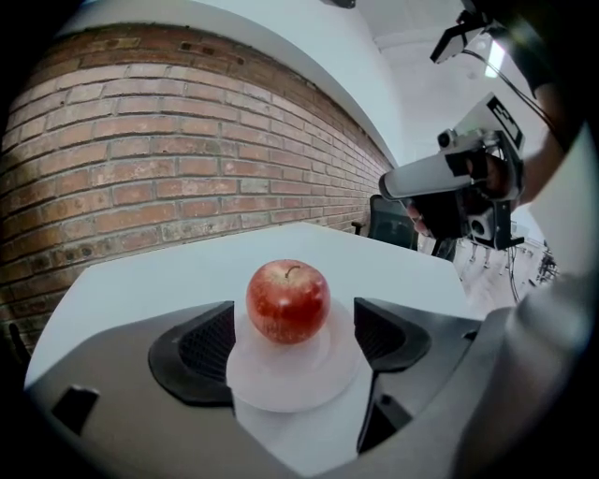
[INFO] the apple at (287, 301) distance from lens: 9.4 cm
[INFO] the spot at (384, 231) distance from lens: 116.7 cm
[INFO] the spot at (336, 123) distance from lens: 67.8 cm
